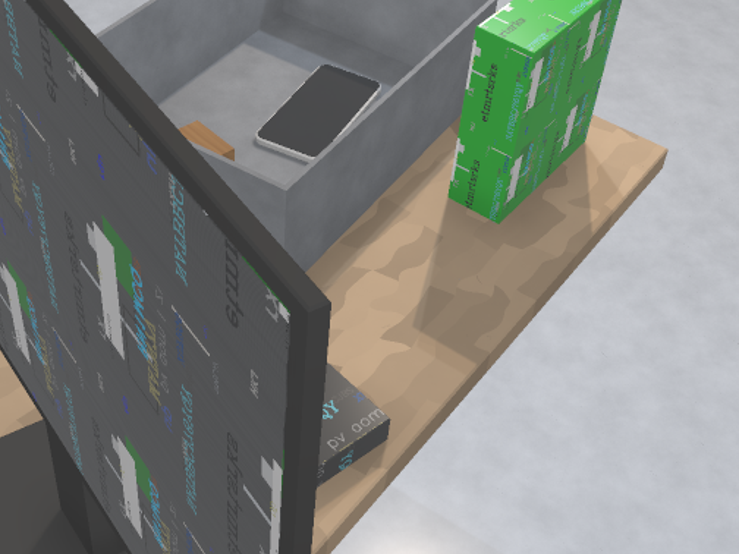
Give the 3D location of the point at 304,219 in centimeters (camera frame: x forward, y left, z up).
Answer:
(100.0, 5.5, 4.9)

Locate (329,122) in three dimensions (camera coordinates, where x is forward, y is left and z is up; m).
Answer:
(1.195, 0.041, 0.157)

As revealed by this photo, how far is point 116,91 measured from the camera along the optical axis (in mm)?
407

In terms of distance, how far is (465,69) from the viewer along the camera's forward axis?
3.921 ft

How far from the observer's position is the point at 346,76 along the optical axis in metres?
1.255

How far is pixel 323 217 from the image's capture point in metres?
1.035

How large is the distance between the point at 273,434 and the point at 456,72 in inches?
32.65

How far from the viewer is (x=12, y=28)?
1.582 ft

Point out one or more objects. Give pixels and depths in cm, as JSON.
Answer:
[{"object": "box", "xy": [532, 85], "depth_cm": 101.8}, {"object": "monitor", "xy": [88, 318], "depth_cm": 54.8}, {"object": "phone", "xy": [318, 112], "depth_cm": 120.6}]

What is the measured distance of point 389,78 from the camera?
1274 millimetres

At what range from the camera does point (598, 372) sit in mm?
1866

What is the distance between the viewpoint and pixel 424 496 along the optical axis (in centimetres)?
167.0

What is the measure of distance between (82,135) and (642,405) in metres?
1.493

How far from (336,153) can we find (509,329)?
0.703ft
